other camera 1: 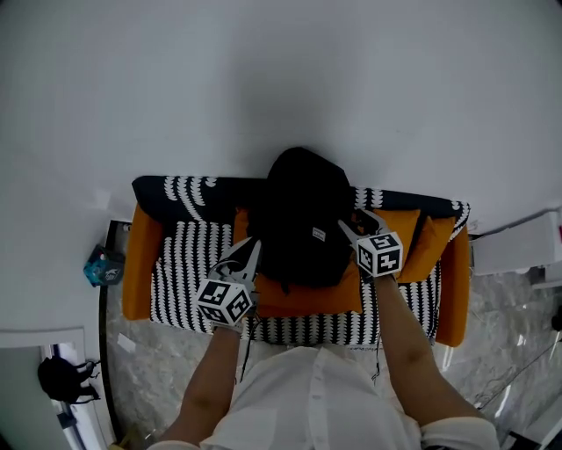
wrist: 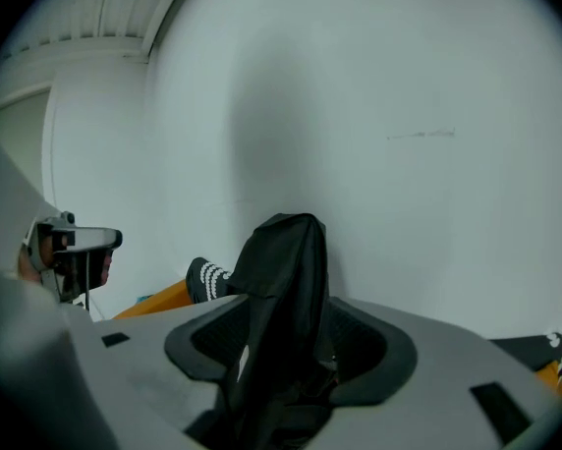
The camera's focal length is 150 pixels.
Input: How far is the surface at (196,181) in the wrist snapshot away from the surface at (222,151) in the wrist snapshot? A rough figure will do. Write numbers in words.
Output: twenty-five centimetres
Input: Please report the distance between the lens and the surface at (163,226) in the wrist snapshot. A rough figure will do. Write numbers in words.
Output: one hundred fourteen centimetres
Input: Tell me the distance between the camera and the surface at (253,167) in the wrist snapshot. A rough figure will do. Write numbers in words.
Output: thirty-five centimetres
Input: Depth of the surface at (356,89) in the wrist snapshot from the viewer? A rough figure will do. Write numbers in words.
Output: sixteen centimetres
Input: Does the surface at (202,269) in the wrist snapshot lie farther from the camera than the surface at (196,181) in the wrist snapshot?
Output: yes
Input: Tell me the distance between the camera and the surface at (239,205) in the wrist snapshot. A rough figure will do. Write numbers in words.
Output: forty-two centimetres
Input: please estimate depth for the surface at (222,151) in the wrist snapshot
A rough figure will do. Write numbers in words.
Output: forty-one centimetres
